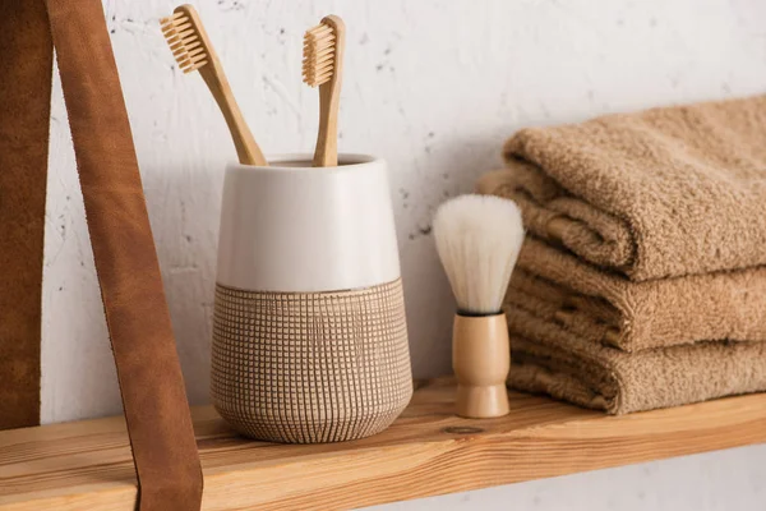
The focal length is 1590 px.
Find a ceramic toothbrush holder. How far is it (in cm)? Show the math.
Position in the image: (308, 303)
Edges: (305, 155), (310, 441)
Size in the image = sqrt((310 - 305)**2 + (441 - 155)**2) = 286 px
True size ~ 11.7 cm
Depth = focal length * true size / size in the image = 1590 * 11.7 / 286 = 65.0 cm
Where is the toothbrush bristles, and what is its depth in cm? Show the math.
Position in the image: (318, 55)
Edges: (314, 86), (322, 23)
Size in the image = sqrt((322 - 314)**2 + (86 - 23)**2) = 64 px
True size ~ 2.6 cm
Depth = focal length * true size / size in the image = 1590 * 2.6 / 64 = 64.6 cm
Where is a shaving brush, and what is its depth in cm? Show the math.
Position in the image: (479, 294)
Edges: (476, 197), (481, 417)
Size in the image = sqrt((481 - 476)**2 + (417 - 197)**2) = 220 px
True size ~ 9.5 cm
Depth = focal length * true size / size in the image = 1590 * 9.5 / 220 = 68.7 cm
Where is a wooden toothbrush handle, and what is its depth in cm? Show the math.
Position in the image: (232, 116)
Edges: (208, 65), (257, 165)
Size in the image = sqrt((257 - 208)**2 + (165 - 65)**2) = 111 px
True size ~ 4.7 cm
Depth = focal length * true size / size in the image = 1590 * 4.7 / 111 = 67.3 cm
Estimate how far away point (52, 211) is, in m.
0.701
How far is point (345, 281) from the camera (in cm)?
64.8
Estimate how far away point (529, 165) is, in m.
0.753
